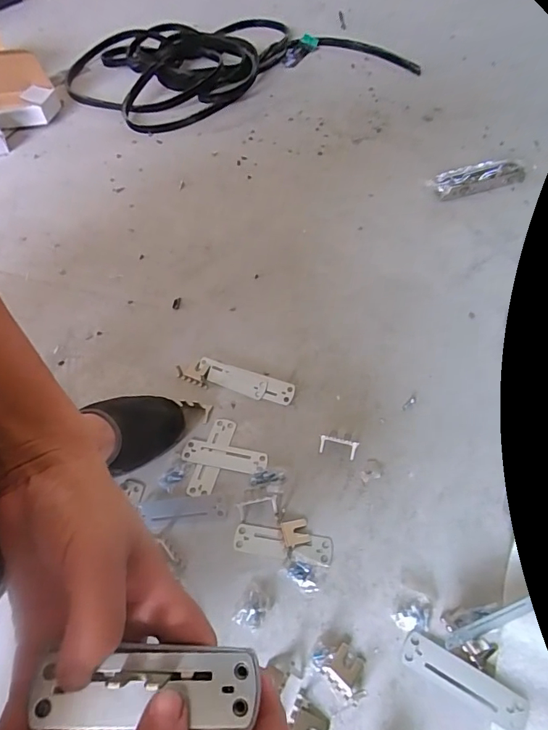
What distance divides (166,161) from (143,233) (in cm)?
22.4

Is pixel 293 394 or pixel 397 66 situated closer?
pixel 293 394

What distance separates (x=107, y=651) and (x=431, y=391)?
1.448 feet

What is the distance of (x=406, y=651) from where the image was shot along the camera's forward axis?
1.236 ft

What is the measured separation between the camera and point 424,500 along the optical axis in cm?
45.4

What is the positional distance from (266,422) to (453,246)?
416mm

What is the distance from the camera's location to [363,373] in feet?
1.81

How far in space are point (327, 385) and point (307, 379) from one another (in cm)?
2.6

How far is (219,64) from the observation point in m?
1.04

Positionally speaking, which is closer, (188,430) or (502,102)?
(188,430)

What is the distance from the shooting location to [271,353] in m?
0.58

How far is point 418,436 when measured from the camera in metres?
0.49

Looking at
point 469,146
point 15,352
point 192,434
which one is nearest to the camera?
point 15,352

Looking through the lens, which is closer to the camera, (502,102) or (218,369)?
(218,369)

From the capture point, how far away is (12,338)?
0.24 meters

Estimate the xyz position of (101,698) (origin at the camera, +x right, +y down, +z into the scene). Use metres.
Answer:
(-0.074, 0.144, 0.191)

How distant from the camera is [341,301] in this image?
0.64 m

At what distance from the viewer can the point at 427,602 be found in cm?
39.5

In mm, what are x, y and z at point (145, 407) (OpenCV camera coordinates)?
(-146, 49, 503)

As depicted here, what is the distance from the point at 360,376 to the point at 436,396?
3.62 inches

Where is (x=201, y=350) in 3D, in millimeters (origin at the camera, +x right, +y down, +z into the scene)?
(-96, -19, 584)

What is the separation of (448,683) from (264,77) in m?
1.23

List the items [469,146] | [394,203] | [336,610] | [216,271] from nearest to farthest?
[336,610]
[216,271]
[394,203]
[469,146]
